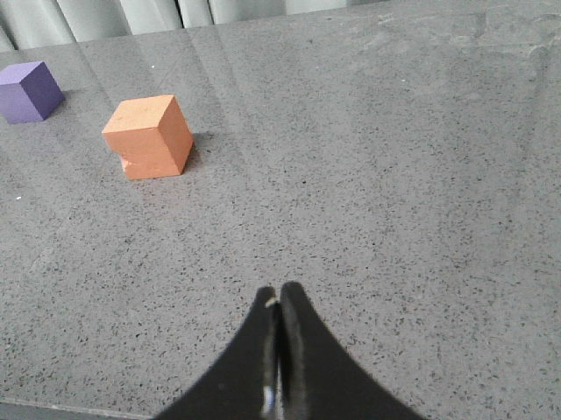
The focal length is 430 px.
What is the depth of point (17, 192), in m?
0.483
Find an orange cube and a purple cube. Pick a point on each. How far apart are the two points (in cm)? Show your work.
Orange cube: pixel (146, 130), depth ≈ 41.2 cm
Purple cube: pixel (30, 92), depth ≈ 57.9 cm
Gap across the image ≈ 21.8 cm
Depth gap = 57.9 − 41.2 = 16.7 cm
Total distance = √(gap across the image² + depth gap²) = √(21.8² + 16.7²) = 27.5 cm
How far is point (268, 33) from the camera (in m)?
0.669
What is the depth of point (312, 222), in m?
0.363
